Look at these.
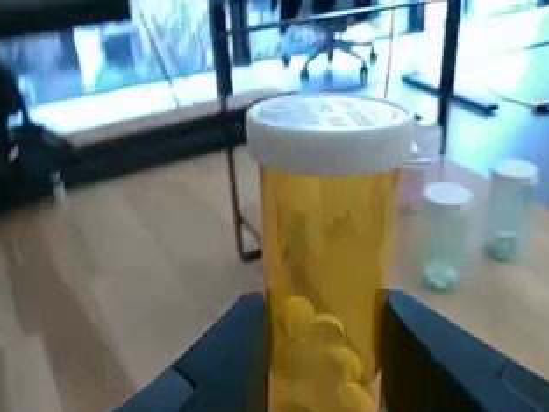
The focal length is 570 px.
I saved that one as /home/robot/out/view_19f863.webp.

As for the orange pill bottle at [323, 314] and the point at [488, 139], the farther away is the point at [488, 139].
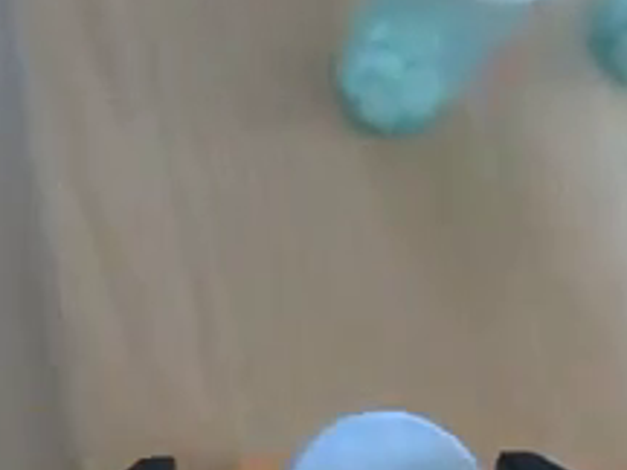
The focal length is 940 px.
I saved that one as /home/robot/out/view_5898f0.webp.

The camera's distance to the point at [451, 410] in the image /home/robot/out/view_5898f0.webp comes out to 0.17 metres.
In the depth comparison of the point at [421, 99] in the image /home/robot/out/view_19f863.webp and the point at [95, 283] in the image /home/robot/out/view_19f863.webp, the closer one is the point at [95, 283] in the image /home/robot/out/view_19f863.webp.
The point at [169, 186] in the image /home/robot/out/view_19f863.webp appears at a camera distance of 0.59 metres.
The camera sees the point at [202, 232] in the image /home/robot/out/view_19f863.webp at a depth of 0.51 metres.
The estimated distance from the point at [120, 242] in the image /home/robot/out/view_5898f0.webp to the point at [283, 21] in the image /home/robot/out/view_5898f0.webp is 0.05 metres.
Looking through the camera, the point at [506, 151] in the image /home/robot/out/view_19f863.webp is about 2.67 metres away.
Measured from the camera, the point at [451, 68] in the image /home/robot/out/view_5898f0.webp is 0.17 metres away.
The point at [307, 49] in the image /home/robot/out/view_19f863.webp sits 3.82 metres from the camera.
